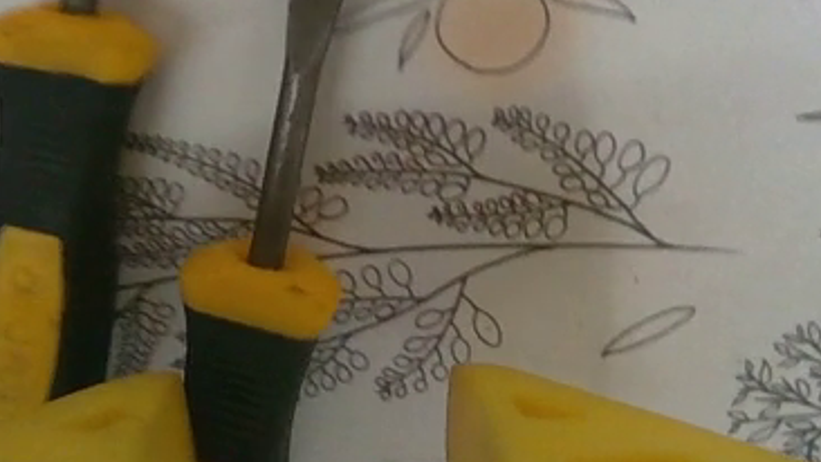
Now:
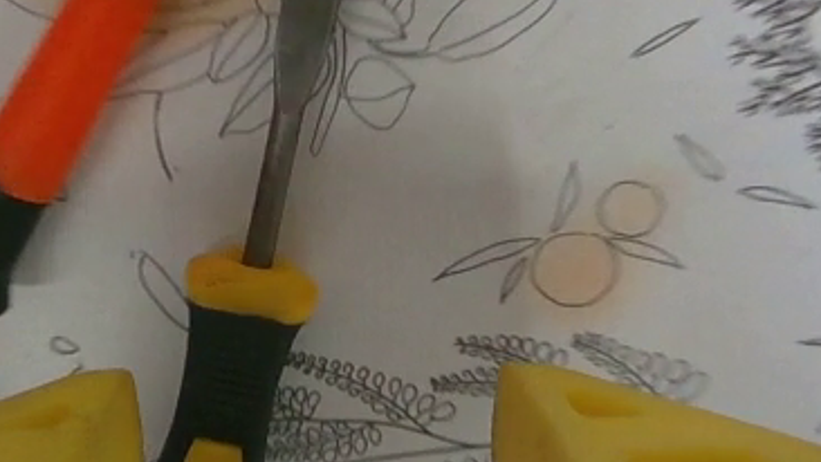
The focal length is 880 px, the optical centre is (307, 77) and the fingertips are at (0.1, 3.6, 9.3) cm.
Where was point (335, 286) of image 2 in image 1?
[192, 52]
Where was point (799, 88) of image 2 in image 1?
out of view
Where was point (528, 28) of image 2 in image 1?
out of view
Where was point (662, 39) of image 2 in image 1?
out of view
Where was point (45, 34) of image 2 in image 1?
out of view
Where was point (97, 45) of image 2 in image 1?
out of view
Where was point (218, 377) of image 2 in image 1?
[33, 152]
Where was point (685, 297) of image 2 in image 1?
[641, 58]
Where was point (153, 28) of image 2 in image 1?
out of view
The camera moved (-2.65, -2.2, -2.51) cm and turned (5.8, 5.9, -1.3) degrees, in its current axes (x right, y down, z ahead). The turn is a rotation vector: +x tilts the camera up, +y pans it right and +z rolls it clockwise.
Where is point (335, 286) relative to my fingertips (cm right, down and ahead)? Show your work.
Match in image 1: (192, 52)
Lens distortion: small
With the camera's turn undone = (192, 52) rotated by (-5.8, -5.9, 1.3) degrees = (97, 138)
Shift in x = 97 − 335 = -238 px
Pixels from centre = 97 − 307 = -210 px
Depth = (focal length × move right − pixels from centre × move ahead) / shift = (880 × (-2.65) − (-210) × (-2.51)) / (-238) = (-2332 − 527.1) / (-238) = -2859.1 / (-238) = 12.0 cm
Right of the camera = (x − centre x) × depth / focal length = (335 − 307) × 12.0 / 880 = 0.4 cm
Down from the camera = (y − centre y) × depth / focal length = (286 − 77) × 12.0 / 880 = 2.9 cm
From the fingertips = (right, down, depth) − fingertips = (0.4, 2.9, 12.0) − (0.1, 3.6, 9.3) = (0.3, -0.7, 2.7) cm
If I closed now, would that point be between the fingertips? no
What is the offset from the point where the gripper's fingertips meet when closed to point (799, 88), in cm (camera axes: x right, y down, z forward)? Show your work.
Match in image 1: out of view, so can't triangulate
Depth ≈ 11.6 cm
Right of the camera = (x − centre x) × depth / focal length = (799 − 307) × 11.6 / 880 = 6.5 cm
Down from the camera = (y − centre y) × depth / focal length = (88 − 77) × 11.6 / 880 = 0.1 cm
From the fingertips = (right, down, depth) − fingertips = (6.5, 0.1, 11.6) − (0.1, 3.6, 9.3) = (6.4, -3.5, 2.3) cm
If I closed now, would that point be between the fingertips? no
